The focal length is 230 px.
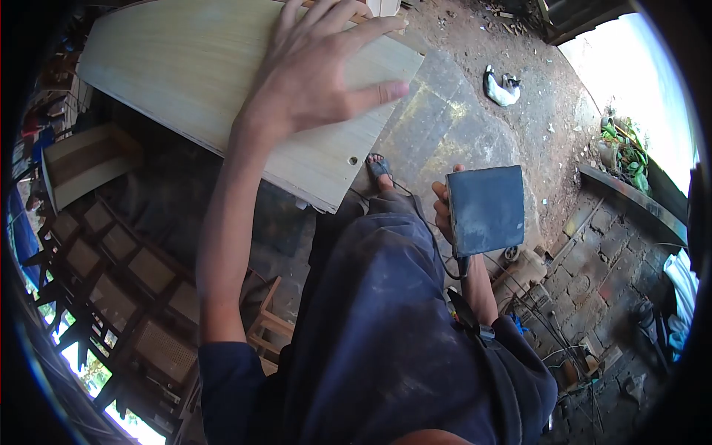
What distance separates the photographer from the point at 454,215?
25.7 cm

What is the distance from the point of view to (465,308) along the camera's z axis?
0.325m

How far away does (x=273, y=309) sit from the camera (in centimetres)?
190.3

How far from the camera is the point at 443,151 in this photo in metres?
1.261

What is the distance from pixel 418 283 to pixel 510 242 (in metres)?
0.182

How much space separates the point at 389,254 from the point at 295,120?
0.967 ft

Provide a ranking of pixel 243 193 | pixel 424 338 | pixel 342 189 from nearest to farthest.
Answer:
pixel 243 193
pixel 342 189
pixel 424 338

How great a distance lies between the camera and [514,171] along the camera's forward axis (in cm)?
23.7

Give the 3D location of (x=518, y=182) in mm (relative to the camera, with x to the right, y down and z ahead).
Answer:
(208, -47, 237)

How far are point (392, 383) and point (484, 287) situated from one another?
0.286 metres

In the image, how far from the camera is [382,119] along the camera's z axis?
18.8 cm

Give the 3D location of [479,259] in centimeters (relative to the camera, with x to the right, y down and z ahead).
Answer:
(23.3, 7.6, 38.6)

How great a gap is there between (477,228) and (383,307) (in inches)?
6.87

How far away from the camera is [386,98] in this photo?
0.166m

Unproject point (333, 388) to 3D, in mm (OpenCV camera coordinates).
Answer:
(-25, 173, 185)

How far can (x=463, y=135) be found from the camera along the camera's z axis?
3.948 ft

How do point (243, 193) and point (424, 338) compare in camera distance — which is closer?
point (243, 193)

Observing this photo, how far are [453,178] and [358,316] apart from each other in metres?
0.210

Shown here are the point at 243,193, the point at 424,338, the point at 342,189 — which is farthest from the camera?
the point at 424,338

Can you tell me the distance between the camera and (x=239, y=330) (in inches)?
9.48

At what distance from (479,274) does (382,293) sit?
20.1 centimetres
